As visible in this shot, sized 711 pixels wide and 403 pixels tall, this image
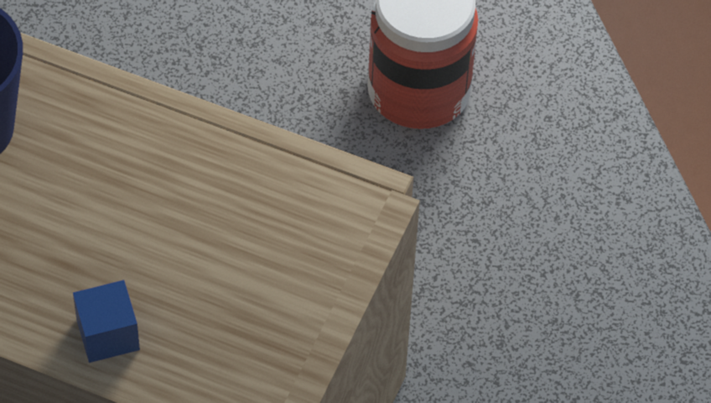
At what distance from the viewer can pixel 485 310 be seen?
165.7cm

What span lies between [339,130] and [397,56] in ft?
0.295

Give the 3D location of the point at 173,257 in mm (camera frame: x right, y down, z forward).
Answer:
(-104, 32, 1429)

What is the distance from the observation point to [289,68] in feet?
5.777

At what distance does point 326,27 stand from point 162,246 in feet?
1.277

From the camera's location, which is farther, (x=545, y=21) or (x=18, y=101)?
(x=545, y=21)

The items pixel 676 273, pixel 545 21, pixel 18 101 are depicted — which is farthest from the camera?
pixel 545 21

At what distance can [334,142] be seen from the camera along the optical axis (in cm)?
172.7

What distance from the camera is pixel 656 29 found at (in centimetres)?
271.6

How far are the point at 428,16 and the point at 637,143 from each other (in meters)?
0.184

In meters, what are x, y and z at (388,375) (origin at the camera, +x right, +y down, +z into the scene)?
(0.021, 0.108, 1.565)

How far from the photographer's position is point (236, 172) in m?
1.462

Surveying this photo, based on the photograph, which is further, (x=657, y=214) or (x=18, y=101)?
(x=657, y=214)

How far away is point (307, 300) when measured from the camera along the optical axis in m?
1.416

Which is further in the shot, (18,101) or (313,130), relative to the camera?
(313,130)

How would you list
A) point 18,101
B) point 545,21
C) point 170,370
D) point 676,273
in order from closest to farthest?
point 170,370
point 18,101
point 676,273
point 545,21

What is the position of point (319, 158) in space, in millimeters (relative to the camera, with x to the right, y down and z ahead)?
(-21, -25, 1469)

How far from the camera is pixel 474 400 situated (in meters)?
1.620

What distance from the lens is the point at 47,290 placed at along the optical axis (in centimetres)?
141.6

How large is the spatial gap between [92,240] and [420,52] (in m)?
0.322

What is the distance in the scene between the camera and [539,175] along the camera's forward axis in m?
1.717

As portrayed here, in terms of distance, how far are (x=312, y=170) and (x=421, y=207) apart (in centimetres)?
24.7

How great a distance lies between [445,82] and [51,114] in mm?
318
